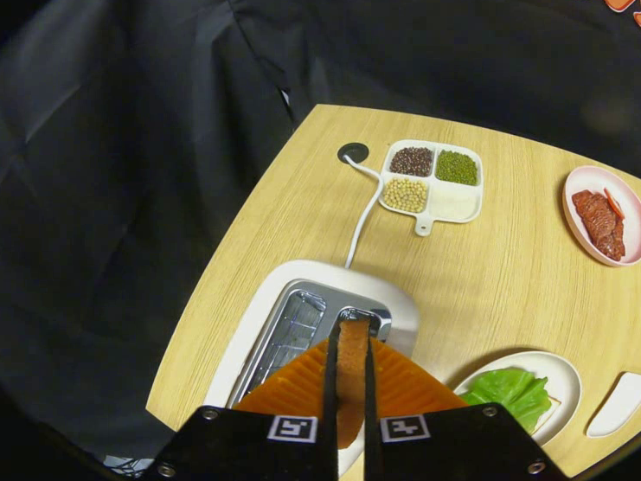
distance camera the surface at (277, 308)
Roughly is fine. About 0.21 m.
Give the 3D distance separating the surface at (327, 64) and the surface at (338, 167). Roughly is fine. About 0.45 m.
Which is nearer to the camera, would you say: the surface at (481, 170) or the surface at (363, 162)? The surface at (481, 170).
How much further from the camera does the surface at (338, 167) appear to be than the surface at (559, 281)? Roughly is fine. About 0.19 m.
Work out how far the surface at (241, 168) is from the camera's viewpoint. Roughly is fine. About 0.85 m.
